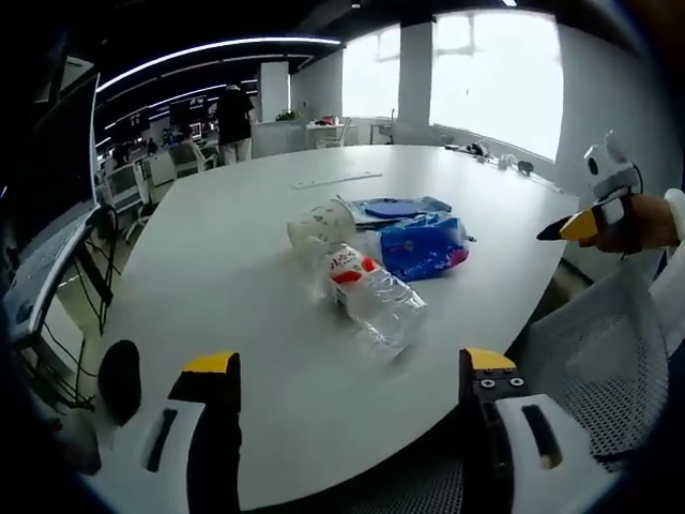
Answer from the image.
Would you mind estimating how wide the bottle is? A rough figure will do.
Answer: A grasp on the bottle requires a jaw opening of about 2 inches.
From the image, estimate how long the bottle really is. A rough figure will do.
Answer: Judging from the image, the bottle is about 5 inches long.
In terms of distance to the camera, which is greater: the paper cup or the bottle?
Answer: Ranking the paper cup and the bottle by depth, the farther comes out as the paper cup.
